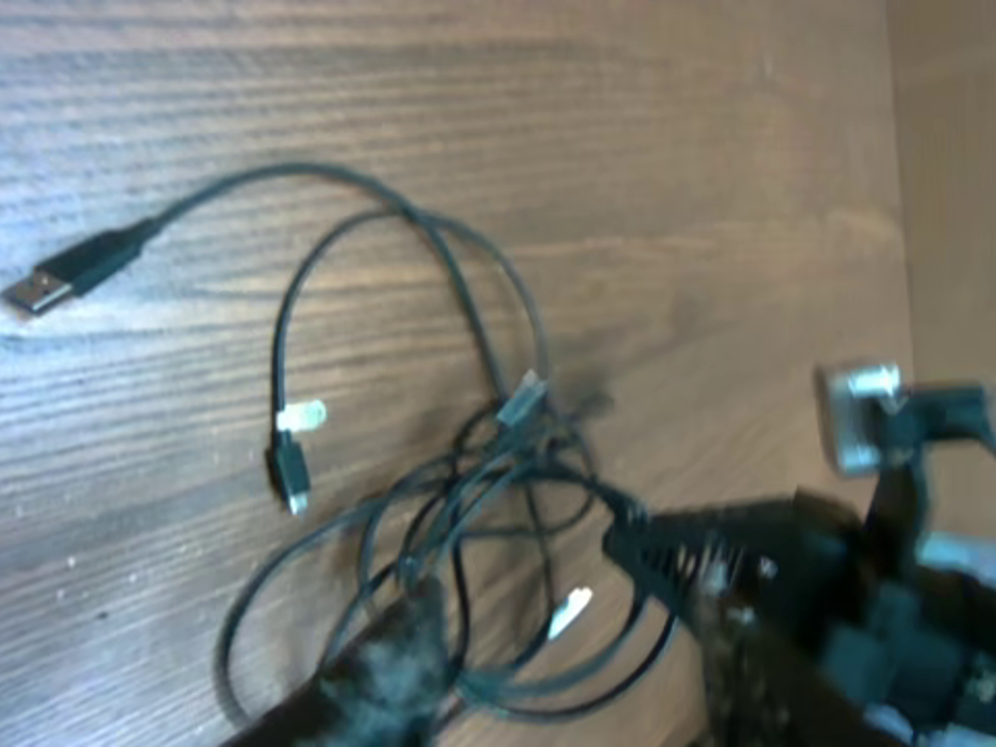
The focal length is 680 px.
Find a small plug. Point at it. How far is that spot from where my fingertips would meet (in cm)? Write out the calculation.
Where the fingertips would meet: pixel (576, 613), depth ≈ 9.5 cm
Small plug: pixel (287, 465), depth ≈ 26.8 cm
Ahead = object depth - fingertip depth = 26.8 - 9.5 = 17.3 cm
Right of the fingertips ≈ -11.7 cm
Down from the fingertips ≈ 0.3 cm
Straight-line distance = sqrt(ahead^2 + right^2 + down^2) = sqrt(17.3^2 + (-11.7)^2 + 0.3^2) = 20.9 cm
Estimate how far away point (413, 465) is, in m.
0.318
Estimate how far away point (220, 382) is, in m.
0.254
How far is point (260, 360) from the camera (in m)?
0.266
